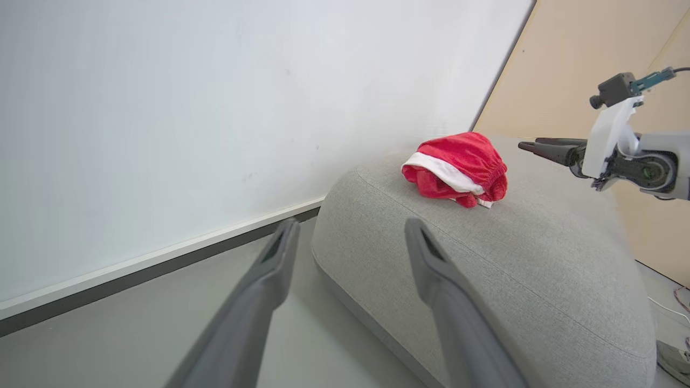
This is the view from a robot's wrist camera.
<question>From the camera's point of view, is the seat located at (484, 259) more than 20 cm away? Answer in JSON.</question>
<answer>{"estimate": true}</answer>
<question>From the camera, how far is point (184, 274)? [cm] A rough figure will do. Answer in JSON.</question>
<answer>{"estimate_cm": 58}</answer>
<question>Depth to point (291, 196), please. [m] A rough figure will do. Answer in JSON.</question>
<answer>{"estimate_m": 0.75}</answer>
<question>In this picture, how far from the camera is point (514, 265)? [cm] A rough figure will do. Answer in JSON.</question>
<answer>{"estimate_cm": 36}</answer>
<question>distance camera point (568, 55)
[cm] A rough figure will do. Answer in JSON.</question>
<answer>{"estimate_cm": 114}</answer>
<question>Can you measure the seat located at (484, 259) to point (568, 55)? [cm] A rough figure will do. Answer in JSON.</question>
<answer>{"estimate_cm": 135}</answer>
